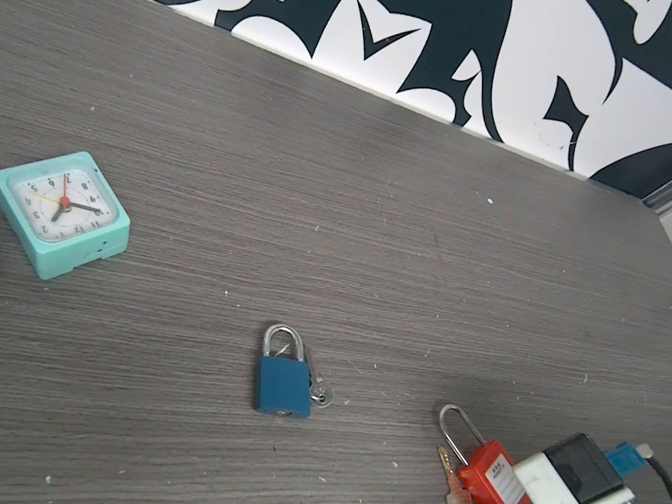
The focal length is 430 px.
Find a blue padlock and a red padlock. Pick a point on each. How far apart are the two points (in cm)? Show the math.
Blue padlock: pixel (281, 373), depth: about 29.5 cm
Red padlock: pixel (488, 475), depth: about 31.7 cm
Difference across the image: about 16.8 cm
Depth difference = 31.7 - 29.5 = 2.2 cm
Total distance = sqrt(difference across the image^2 + depth difference^2) = sqrt(16.8^2 + 2.2^2) = 16.9 cm
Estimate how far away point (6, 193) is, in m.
0.254
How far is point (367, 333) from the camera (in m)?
0.358
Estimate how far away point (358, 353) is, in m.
0.345
